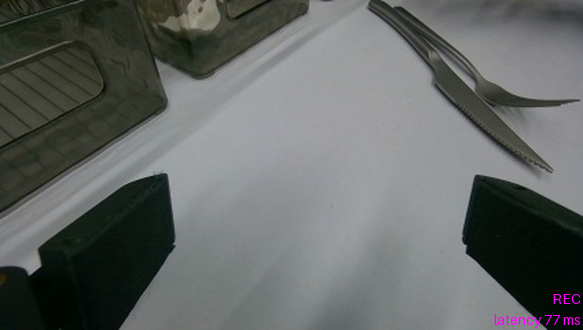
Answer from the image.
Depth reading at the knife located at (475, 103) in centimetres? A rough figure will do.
approximately 21 centimeters
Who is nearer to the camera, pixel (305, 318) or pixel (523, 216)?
pixel (523, 216)
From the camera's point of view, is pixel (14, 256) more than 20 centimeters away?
no
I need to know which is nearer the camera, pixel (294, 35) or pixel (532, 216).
pixel (532, 216)
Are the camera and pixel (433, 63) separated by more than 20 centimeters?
yes
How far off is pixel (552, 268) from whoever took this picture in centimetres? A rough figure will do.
approximately 6 centimeters
